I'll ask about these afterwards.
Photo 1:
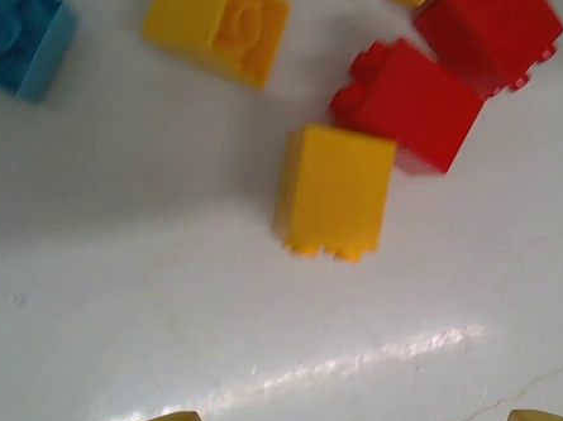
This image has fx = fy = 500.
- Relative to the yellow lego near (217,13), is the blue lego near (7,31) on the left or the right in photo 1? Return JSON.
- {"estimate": "left"}
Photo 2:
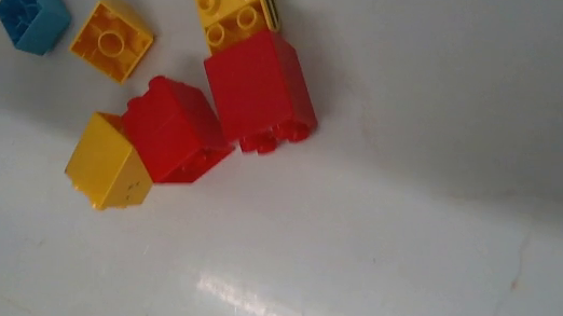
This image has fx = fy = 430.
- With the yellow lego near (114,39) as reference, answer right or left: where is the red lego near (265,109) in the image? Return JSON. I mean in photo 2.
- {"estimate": "right"}
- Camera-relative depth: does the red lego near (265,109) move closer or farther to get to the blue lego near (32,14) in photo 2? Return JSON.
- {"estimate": "farther"}
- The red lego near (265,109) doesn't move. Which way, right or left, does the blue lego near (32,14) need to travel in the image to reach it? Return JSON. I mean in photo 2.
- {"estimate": "right"}
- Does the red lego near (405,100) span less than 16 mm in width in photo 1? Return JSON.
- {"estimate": false}
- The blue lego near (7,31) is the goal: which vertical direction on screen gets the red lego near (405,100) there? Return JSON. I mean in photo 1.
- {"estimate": "up"}
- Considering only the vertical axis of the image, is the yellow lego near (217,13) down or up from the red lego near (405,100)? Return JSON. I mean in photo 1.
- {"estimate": "up"}
